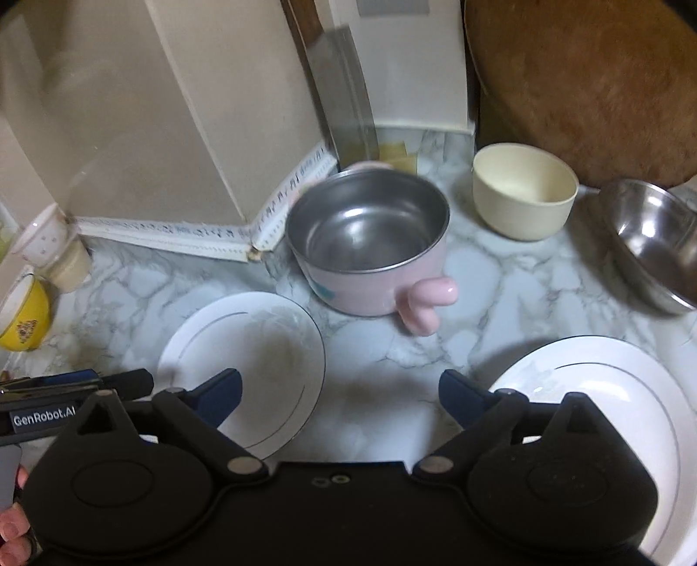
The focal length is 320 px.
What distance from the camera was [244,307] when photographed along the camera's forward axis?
0.941 feet

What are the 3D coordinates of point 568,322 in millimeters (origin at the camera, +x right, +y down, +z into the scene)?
(191, 23, 223)

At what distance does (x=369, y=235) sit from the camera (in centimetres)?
28.5

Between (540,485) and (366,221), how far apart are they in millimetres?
264

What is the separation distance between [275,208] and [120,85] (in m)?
0.176

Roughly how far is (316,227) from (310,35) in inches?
7.25

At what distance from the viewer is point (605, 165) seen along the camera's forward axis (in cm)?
27.9

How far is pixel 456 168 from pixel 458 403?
345 millimetres

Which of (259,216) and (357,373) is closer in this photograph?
(357,373)

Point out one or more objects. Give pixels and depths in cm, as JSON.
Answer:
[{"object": "large white plate", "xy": [610, 392], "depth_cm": 17.1}]

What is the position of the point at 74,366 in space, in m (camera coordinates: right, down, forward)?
(-0.336, 0.090, 0.299)

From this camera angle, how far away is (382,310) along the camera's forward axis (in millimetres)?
239

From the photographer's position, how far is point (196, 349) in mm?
270

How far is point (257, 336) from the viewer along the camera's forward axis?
274mm

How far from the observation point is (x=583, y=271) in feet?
0.817

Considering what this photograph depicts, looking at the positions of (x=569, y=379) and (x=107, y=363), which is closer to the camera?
(x=569, y=379)

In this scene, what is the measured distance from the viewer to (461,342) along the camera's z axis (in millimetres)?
237

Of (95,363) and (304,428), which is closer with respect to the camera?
(304,428)
